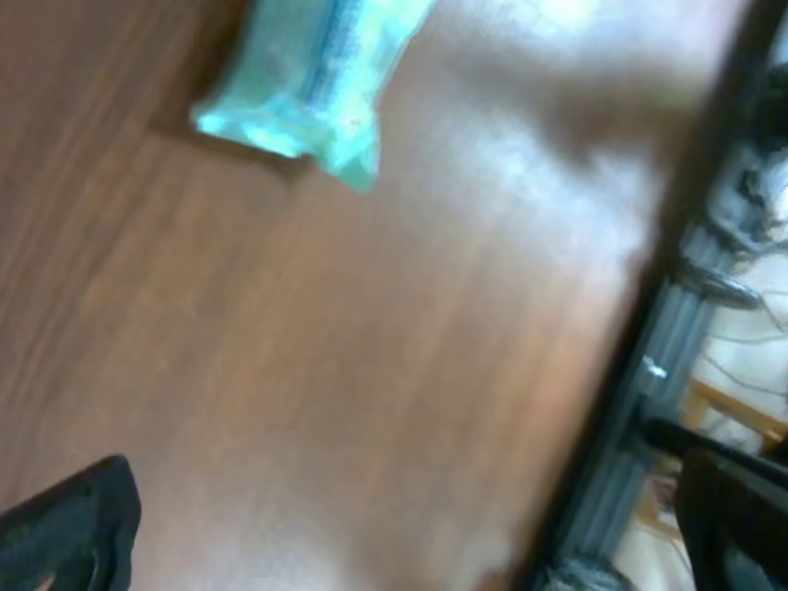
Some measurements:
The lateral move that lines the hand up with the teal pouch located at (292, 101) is 4.8 centimeters to the left.
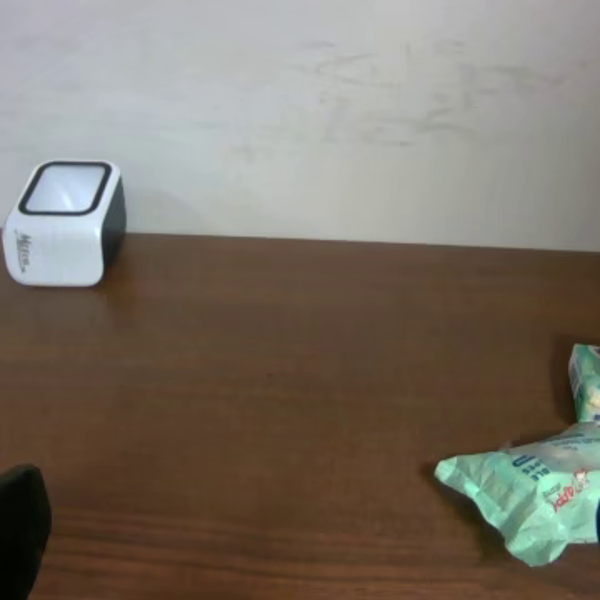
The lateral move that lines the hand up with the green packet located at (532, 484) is 10.7 centimeters to the right.
